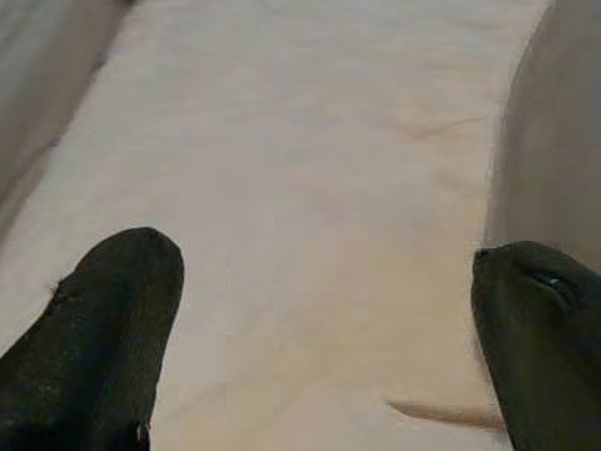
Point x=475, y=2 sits 25.7 in from the camera.
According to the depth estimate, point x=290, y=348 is 15.0 in from the camera.
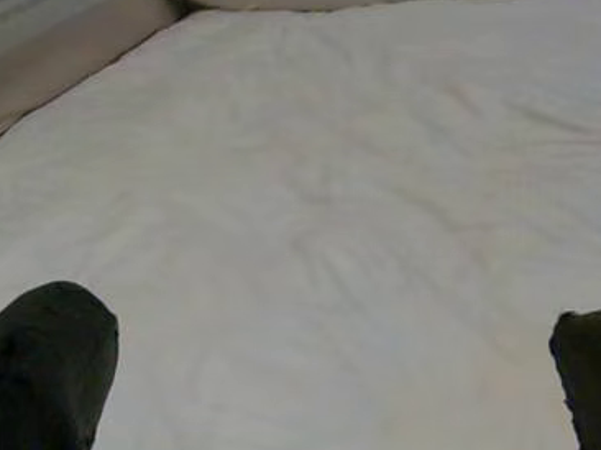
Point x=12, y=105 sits 32.2 in from the camera.
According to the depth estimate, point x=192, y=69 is 36.2 in from the camera.
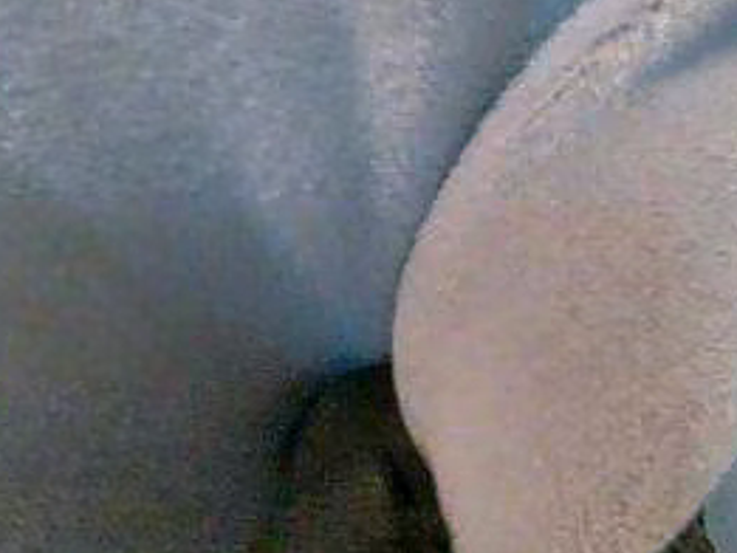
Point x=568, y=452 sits 2.6 in from the camera.
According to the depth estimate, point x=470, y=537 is 2.6 in from the camera.
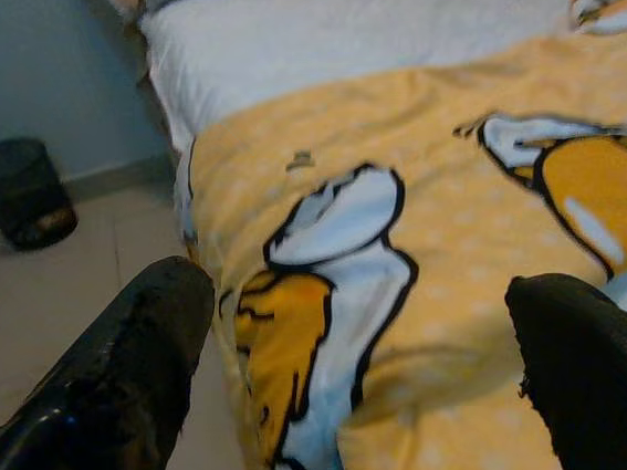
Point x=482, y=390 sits 8.3 in from the camera.
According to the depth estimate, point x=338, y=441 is 8.3 in from the camera.
